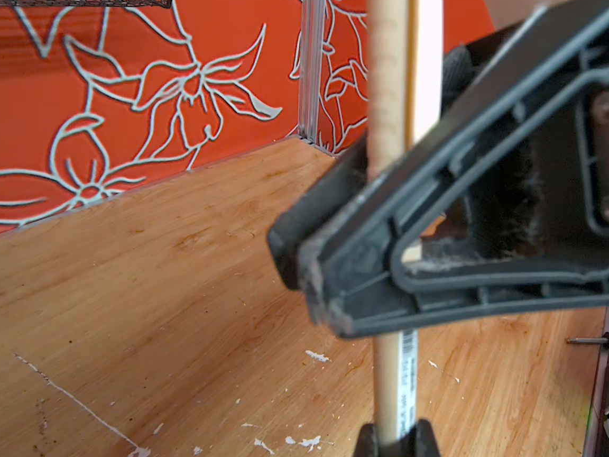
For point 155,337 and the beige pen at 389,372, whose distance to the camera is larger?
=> Point 155,337.
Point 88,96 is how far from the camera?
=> 0.593 m.
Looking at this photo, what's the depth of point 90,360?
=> 0.422 m.
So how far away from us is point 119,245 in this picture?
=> 0.558 m.
